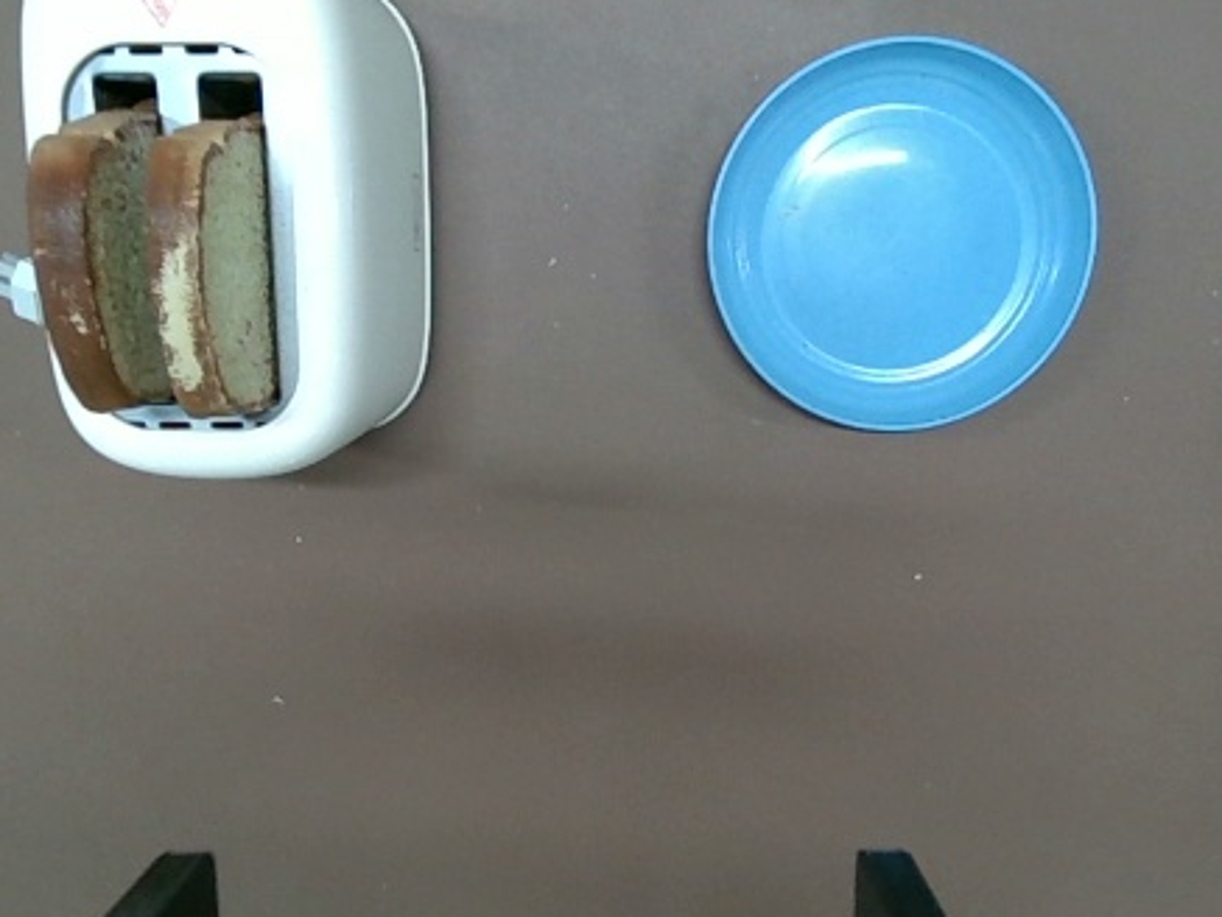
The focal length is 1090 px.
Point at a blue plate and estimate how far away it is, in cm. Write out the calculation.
Position in the image: (907, 194)
Edges: (901, 37), (901, 429)
Size in the image = 429 - 37 = 392 px
Physical size ≈ 19.9 cm
Depth = focal length * physical size / size in the image = 1090 * 19.9 / 392 = 55.3 cm
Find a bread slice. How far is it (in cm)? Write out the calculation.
Position in the image: (211, 185)
Edges: (202, 121), (220, 414)
Size in the image = sqrt((220 - 202)^2 + (414 - 121)^2) = 294 px
Physical size ≈ 10.3 cm
Depth = focal length * physical size / size in the image = 1090 * 10.3 / 294 = 38.2 cm
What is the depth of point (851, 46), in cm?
54.3
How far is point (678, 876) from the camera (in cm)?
65.9
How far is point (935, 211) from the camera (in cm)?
56.5
